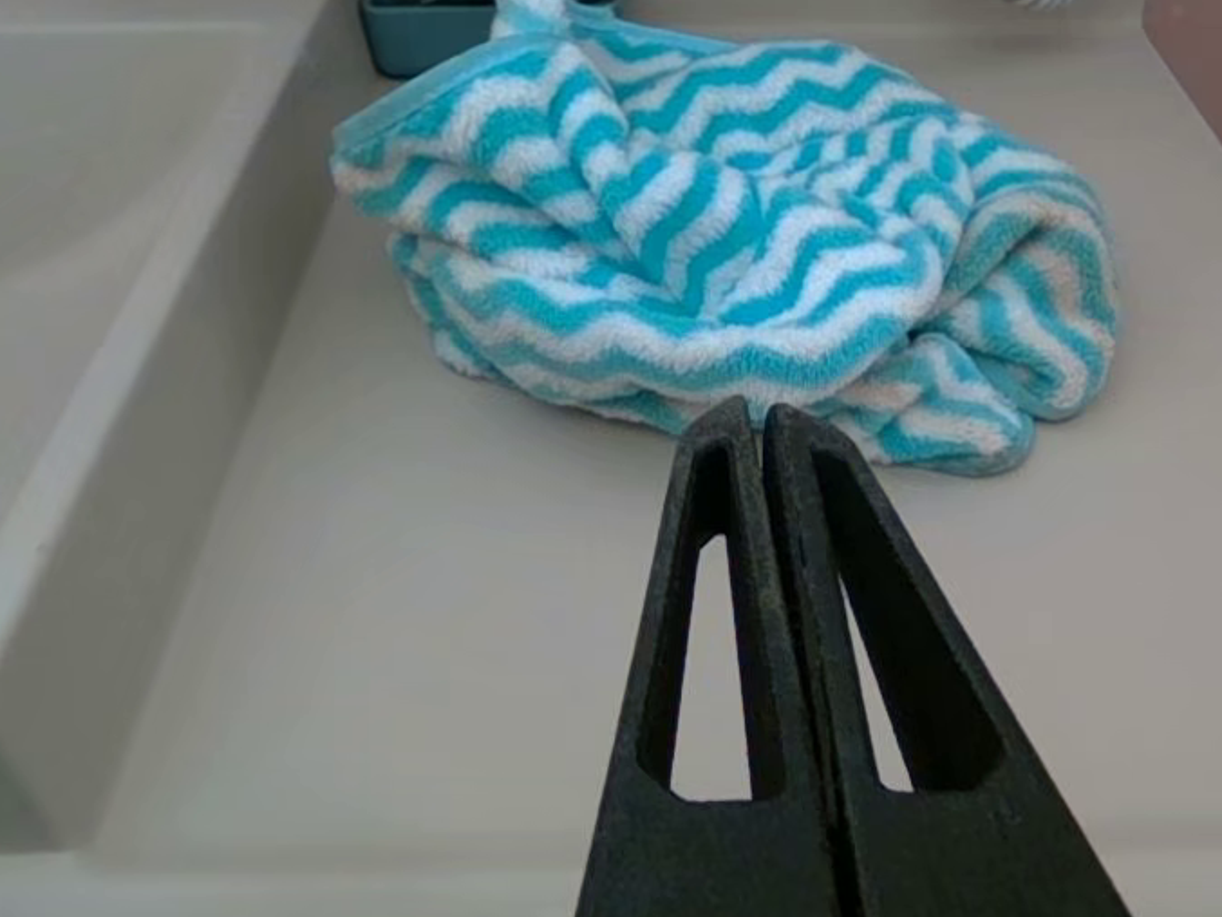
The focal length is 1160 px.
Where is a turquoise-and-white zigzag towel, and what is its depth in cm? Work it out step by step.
Pixel: (709, 221)
Edges: (357, 114), (1111, 355)
Span in pixels = sqrt((1111 - 357)^2 + (355 - 114)^2) = 792 px
True span: about 23.4 cm
Distance from the camera = focal length * true span / span in pixels = 1160 * 23.4 / 792 = 34.3 cm
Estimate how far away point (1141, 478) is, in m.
0.348
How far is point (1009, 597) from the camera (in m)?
0.321
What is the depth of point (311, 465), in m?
0.368
